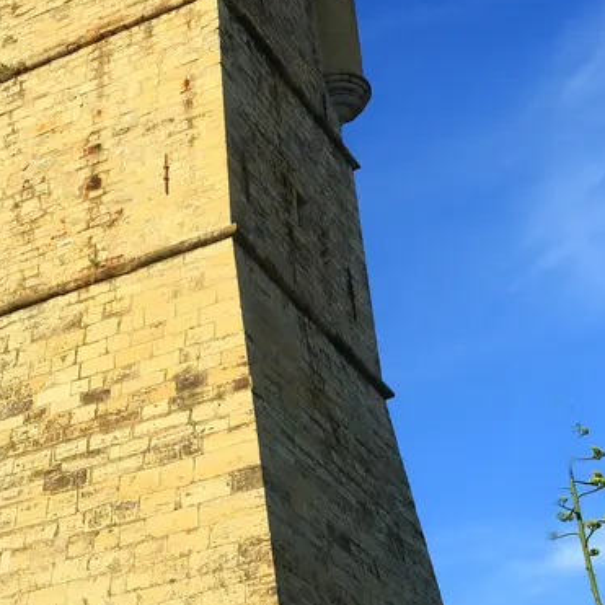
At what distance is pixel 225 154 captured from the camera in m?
12.1

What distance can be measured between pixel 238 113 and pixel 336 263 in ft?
7.35

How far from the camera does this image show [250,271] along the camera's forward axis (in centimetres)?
1168

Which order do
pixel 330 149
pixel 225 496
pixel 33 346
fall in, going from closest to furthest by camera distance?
pixel 225 496, pixel 33 346, pixel 330 149

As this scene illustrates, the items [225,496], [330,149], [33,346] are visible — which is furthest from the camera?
[330,149]

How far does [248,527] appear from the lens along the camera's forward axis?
972 centimetres

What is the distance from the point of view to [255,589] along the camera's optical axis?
940 centimetres

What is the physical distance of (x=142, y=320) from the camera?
11.5 meters

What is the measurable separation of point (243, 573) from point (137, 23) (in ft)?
21.6

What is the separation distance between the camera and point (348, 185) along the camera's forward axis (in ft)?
51.5

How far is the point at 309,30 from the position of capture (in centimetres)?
1643

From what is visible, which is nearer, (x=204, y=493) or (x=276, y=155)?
(x=204, y=493)

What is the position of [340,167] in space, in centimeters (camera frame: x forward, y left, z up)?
(1562, -45, 164)

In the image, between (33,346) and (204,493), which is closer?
(204,493)

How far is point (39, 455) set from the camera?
1115 centimetres

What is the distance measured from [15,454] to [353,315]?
4.35m

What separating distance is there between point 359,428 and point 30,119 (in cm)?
480

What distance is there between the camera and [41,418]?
450 inches

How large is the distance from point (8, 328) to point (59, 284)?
64 cm

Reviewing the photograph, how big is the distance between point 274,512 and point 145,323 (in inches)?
95.0

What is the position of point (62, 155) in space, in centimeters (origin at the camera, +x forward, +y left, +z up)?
(1320, 247, 151)

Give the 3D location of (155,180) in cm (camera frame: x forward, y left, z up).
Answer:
(1236, 141, 118)

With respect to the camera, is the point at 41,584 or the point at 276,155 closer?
the point at 41,584
